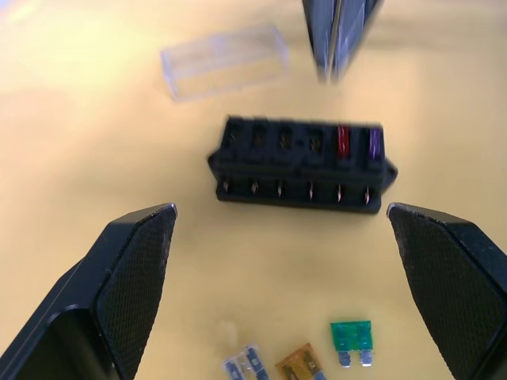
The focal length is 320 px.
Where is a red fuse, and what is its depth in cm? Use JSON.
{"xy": [344, 134], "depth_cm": 16.0}
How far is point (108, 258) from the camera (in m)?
0.06
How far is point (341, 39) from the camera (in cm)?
10.2
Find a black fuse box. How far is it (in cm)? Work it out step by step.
Location: (279, 162)
Opposite edges: (299, 206), (306, 121)
Span in the image = √((306 − 299)² + (206 − 121)²) = 85 px
Actual span ≈ 4.5 cm
Distance from the camera = focal length × actual span / span in the image = 320 × 4.5 / 85 = 16.9 cm
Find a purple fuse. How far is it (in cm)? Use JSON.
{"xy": [375, 134], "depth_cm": 15.9}
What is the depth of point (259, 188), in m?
0.17
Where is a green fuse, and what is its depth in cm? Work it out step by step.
Location: (351, 336)
Opposite edges: (335, 345), (372, 343)
Span in the image = √((372 − 335)² + (345 − 343)²) = 37 px
Actual span ≈ 1.6 cm
Distance from the camera = focal length × actual span / span in the image = 320 × 1.6 / 37 = 13.8 cm
